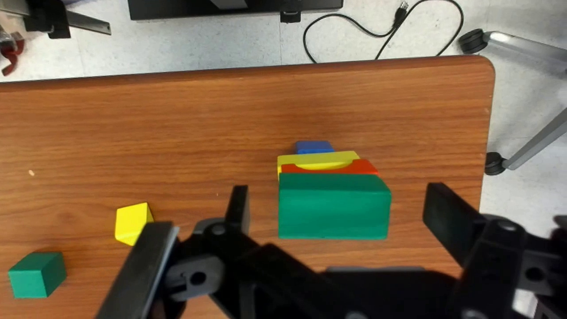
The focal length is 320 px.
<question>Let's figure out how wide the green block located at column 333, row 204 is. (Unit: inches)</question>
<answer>1.5 inches</answer>
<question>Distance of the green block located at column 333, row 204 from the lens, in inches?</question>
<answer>7.2 inches</answer>
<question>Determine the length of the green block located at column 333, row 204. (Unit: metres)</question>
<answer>0.062 metres</answer>
